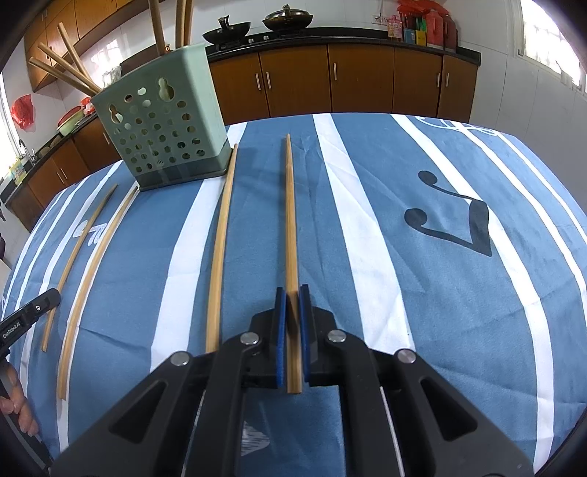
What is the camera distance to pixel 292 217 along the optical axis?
16.9 centimetres

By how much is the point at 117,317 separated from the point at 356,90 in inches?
57.32

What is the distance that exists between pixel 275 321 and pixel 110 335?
0.469 ft

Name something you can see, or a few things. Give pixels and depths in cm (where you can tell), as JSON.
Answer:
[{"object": "counter", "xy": [367, 36]}, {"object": "chopsticks", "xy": [179, 24]}, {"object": "green holder", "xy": [161, 128], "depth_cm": 17.7}]

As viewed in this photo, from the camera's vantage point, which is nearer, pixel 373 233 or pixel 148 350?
pixel 148 350

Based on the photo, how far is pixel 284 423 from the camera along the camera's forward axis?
0.08 m

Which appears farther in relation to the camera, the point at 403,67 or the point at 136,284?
the point at 403,67

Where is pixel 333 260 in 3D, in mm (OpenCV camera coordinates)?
(26, 14, 144)

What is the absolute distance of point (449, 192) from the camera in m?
0.18

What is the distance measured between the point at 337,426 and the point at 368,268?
97 millimetres

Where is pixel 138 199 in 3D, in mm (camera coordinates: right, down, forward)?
(-191, -49, 228)

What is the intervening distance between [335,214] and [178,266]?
126mm

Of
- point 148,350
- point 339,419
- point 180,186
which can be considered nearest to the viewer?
point 339,419

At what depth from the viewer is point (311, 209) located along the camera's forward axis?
0.579 feet

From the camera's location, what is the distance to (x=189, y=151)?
20.3cm

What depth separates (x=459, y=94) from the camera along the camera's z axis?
1.03 metres

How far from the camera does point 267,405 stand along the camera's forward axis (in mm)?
92

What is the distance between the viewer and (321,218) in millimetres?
169
